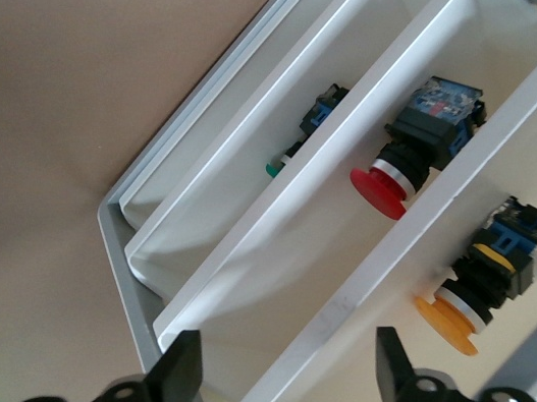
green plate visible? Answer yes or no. no
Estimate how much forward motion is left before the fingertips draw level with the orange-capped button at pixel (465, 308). 3.1 cm more.
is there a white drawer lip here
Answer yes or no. yes
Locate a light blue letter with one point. I don't see the light blue letter anywhere in the frame.
